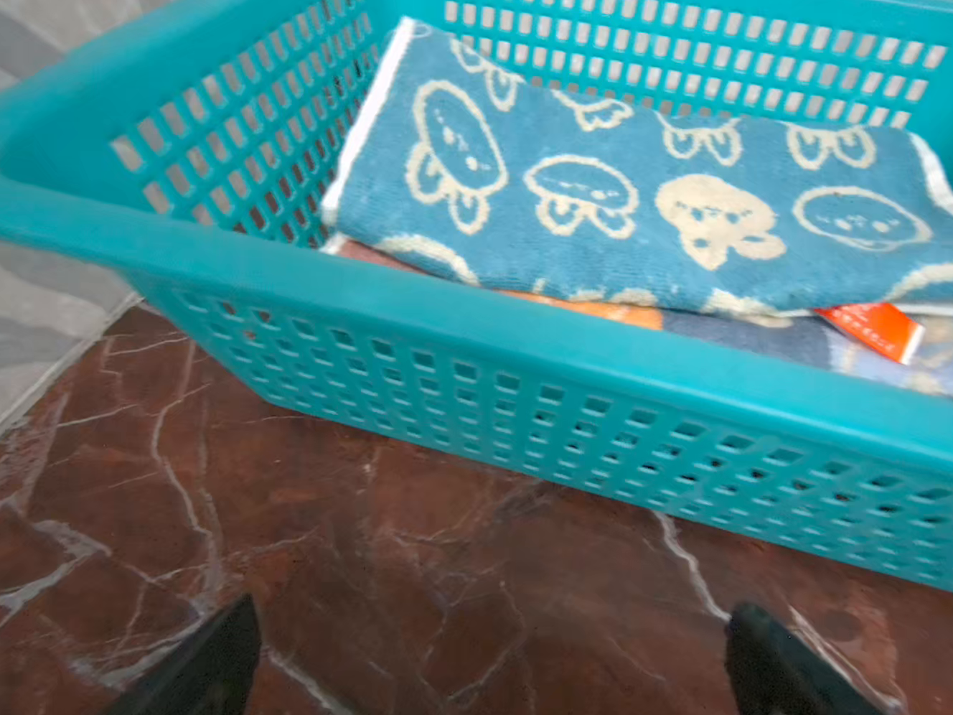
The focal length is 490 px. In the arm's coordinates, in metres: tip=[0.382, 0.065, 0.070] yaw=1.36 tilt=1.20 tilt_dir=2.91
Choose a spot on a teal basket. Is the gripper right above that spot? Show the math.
Teal basket: pixel (400, 315)
Spot straight below the gripper: (475, 697)
Offset right in the picture: about -0.018 m
Offset up in the picture: about 0.034 m
Picture right, in the arm's axes = (cos(yaw), sin(yaw)) = (cos(1.36), sin(1.36)) = (0.209, 0.978)
Picture up, in the arm's axes = (-sin(yaw), cos(yaw)) = (-0.978, 0.209)
Move = offset right * picture right + offset up * picture up = -0.018 * (0.209, 0.978) + 0.034 * (-0.978, 0.209) = (-0.037, -0.010) m
New position = tip + move = (0.382, 0.065) + (-0.037, -0.010) = (0.345, 0.055) m
Length of the move = sqrt((-0.037)^2 + (-0.010)^2) = 0.038 m
Lined up (within 0.02 m)? 0.038 >= 0.02, so no
